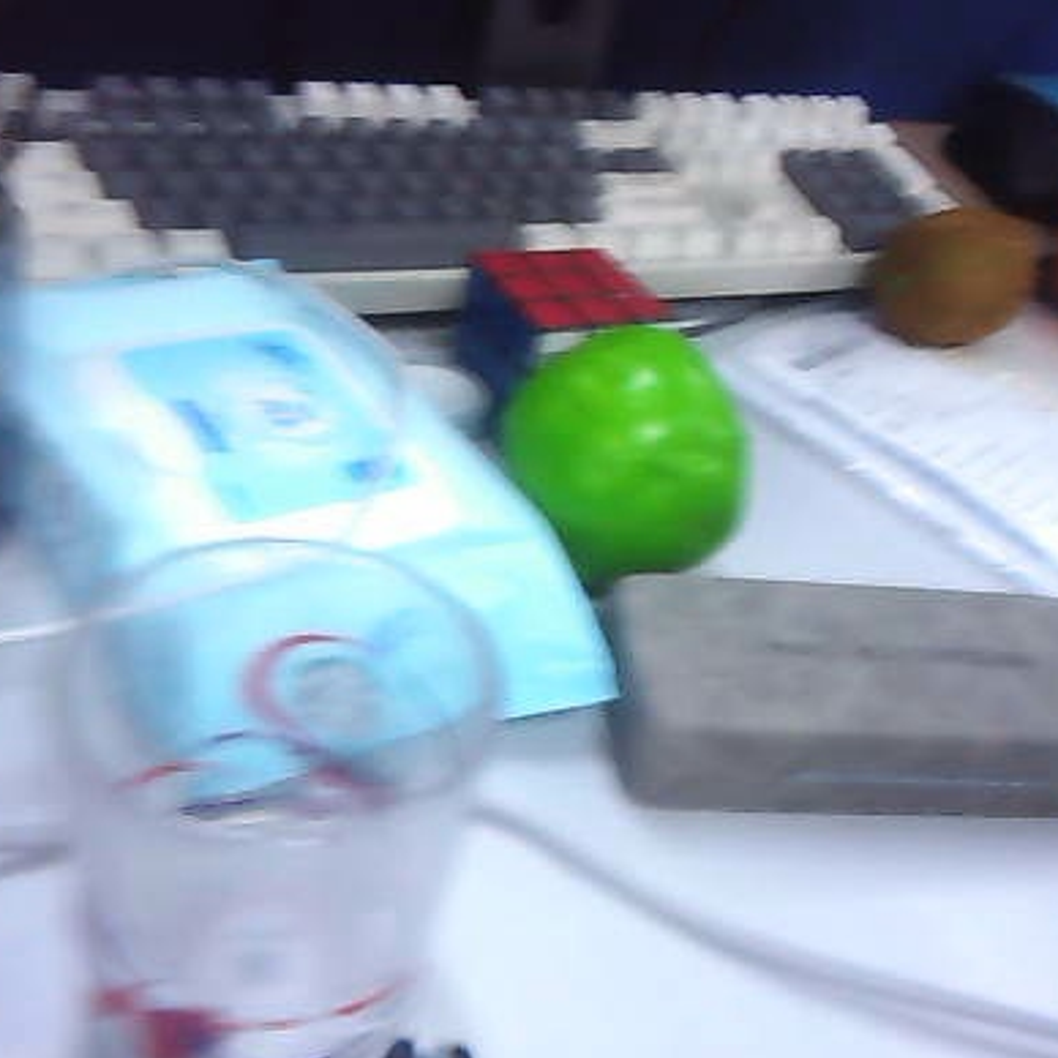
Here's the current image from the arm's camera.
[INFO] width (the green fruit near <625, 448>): 64 millimetres
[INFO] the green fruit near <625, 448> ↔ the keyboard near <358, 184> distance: 224 millimetres
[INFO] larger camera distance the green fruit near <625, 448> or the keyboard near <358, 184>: the keyboard
